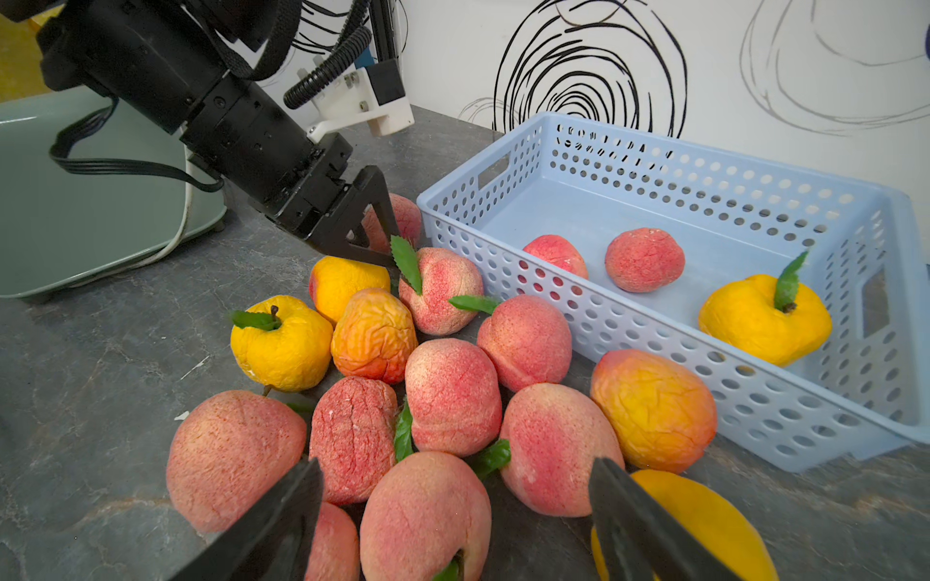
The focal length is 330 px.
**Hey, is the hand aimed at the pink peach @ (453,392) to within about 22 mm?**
No.

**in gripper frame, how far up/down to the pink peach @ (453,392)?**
50 mm down.

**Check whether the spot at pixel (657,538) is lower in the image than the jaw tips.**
Yes.

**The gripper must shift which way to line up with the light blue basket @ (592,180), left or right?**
Right.

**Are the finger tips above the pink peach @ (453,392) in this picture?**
No.

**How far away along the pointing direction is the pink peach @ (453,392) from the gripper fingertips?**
84 mm.

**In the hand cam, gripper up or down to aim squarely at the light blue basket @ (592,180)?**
Up.

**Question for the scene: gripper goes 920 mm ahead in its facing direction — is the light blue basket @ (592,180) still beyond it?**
No.

